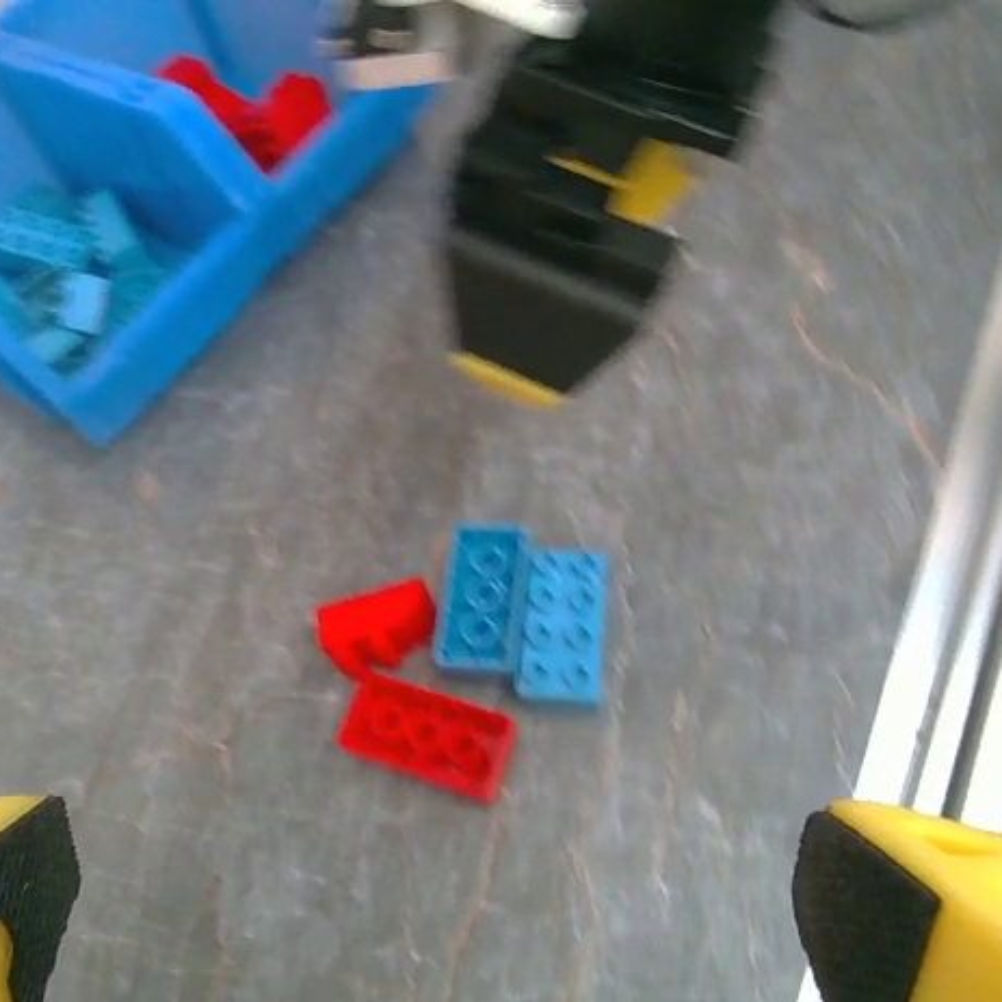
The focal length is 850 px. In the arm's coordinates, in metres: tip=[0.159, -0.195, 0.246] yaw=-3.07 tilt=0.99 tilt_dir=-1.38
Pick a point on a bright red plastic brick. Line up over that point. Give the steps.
Bright red plastic brick: pixel (446, 741)
Spot straight below the gripper: (574, 958)
Error right in the picture ≈ -0.042 m
Error up in the picture ≈ 0.076 m
Picture right, in the arm's axes = (cos(yaw), sin(yaw)) = (cos(-3.07), sin(-3.07)) = (-0.997, -0.072)
Picture up, in the arm's axes = (-sin(yaw), cos(yaw)) = (0.072, -0.997)
Move = error right × picture right + error up × picture up = -0.042 × (-0.997, -0.072) + 0.076 × (0.072, -0.997) = (0.047, -0.073) m
New position = tip + move = (0.159, -0.195) + (0.047, -0.073) = (0.206, -0.268) m
Length of the move = √(0.047² + (-0.073)²) = 0.087 m
Lined up before the move (within 0.02 m)? 0.087 ≥ 0.02, so no
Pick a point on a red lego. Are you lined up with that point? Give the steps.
Red lego: pixel (371, 628)
Spot straight below the gripper: (574, 958)
Error right in the picture ≈ -0.070 m
Error up in the picture ≈ 0.119 m
Picture right, in the arm's axes = (cos(yaw), sin(yaw)) = (cos(-3.07), sin(-3.07)) = (-0.997, -0.072)
Picture up, in the arm's axes = (-sin(yaw), cos(yaw)) = (0.072, -0.997)
Move = error right × picture right + error up × picture up = -0.070 × (-0.997, -0.072) + 0.119 × (0.072, -0.997) = (0.078, -0.114) m
New position = tip + move = (0.159, -0.195) + (0.078, -0.114) = (0.237, -0.309) m
Length of the move = √(0.078² + (-0.114)²) = 0.138 m
Lined up (within 0.02 m)? 0.138 ≥ 0.02, so no
